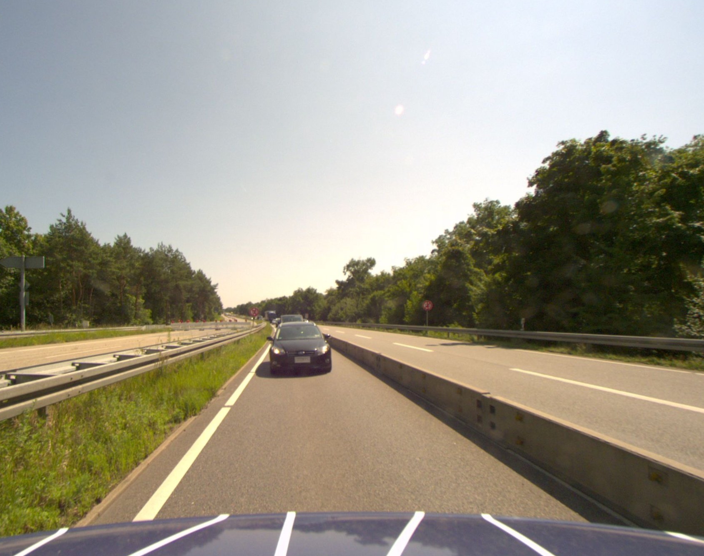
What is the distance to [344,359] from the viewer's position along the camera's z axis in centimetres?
1514

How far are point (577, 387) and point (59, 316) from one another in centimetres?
5426

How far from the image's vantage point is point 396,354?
16620mm

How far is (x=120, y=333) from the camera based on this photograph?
3000cm

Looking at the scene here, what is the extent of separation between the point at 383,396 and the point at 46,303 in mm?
56159

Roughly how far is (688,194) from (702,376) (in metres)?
15.7

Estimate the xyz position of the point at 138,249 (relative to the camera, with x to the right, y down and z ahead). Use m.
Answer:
(-34.69, -4.68, 57.57)

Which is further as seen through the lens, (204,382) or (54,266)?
(54,266)

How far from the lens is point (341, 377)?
10.5m

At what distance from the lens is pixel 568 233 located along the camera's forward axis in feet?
79.5

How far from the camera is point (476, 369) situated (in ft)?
39.3

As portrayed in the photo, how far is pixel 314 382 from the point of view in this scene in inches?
383

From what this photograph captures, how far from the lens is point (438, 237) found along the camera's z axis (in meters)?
68.3

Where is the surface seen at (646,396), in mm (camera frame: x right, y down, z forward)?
(5610, 2365, 8184)

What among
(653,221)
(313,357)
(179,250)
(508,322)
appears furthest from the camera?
(179,250)

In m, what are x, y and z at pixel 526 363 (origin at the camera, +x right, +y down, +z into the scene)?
(5.70, 2.94, 13.61)

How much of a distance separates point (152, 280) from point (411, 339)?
4731cm

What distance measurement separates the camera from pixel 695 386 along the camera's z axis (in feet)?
30.8

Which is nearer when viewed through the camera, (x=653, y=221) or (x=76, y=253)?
(x=653, y=221)

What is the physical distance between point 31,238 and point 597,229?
6087cm

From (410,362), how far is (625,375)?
5.80 meters

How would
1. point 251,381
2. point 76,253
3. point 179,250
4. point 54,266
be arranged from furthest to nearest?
point 179,250
point 76,253
point 54,266
point 251,381

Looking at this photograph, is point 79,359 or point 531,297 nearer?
point 79,359
